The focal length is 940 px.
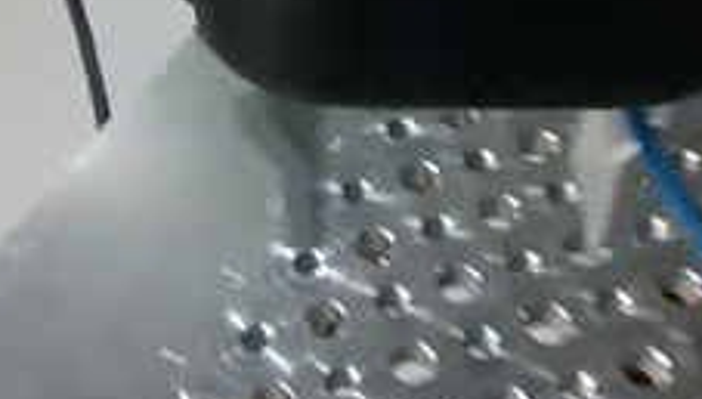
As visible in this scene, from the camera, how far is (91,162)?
218 mm

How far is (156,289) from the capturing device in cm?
19.8

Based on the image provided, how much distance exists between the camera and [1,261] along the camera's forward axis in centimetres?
20.5

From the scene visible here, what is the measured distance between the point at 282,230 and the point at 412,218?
1.11 inches

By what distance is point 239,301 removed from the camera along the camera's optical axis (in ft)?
0.64

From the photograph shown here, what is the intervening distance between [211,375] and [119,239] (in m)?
0.04

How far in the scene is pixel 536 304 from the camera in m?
0.19

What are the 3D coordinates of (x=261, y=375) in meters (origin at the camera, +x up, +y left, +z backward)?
(-0.035, 0.018, -0.186)

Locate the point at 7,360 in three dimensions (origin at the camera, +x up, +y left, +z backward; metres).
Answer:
(-0.032, 0.069, -0.192)

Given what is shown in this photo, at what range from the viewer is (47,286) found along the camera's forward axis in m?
0.20

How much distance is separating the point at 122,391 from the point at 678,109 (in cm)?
13.6

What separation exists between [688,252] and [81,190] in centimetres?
13.3

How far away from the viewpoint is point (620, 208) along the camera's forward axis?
201mm

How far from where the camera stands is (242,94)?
22.6cm

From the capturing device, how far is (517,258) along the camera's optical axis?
0.647 feet

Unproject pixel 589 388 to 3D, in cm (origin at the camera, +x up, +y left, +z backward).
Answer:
(-3.6, -4.6, -18.1)

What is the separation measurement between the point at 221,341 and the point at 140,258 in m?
0.03
